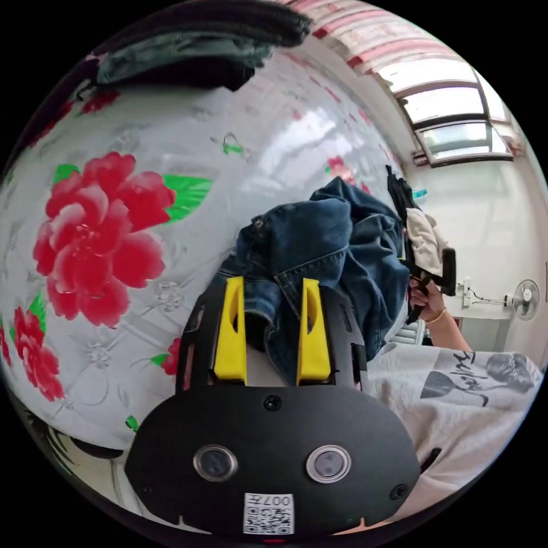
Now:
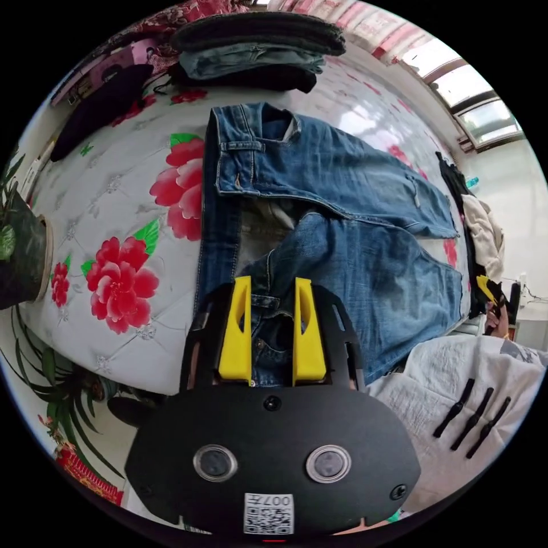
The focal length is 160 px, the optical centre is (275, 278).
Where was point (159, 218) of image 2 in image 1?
[43, 291]
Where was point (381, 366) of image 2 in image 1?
hidden
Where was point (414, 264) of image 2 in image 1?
hidden
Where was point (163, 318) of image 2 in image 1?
[74, 394]
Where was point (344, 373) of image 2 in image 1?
on the gripper
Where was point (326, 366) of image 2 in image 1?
on the gripper
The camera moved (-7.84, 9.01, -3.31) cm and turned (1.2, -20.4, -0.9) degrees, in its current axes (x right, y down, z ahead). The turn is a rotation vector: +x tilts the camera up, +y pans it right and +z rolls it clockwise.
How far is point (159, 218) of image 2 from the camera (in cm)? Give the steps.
In image 1: (43, 291)
Lens distortion: too large to triangulate
Depth ≈ 16.6 cm
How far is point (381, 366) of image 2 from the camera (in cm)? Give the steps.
In image 1: hidden, so can't triangulate
Depth ≈ 21.9 cm
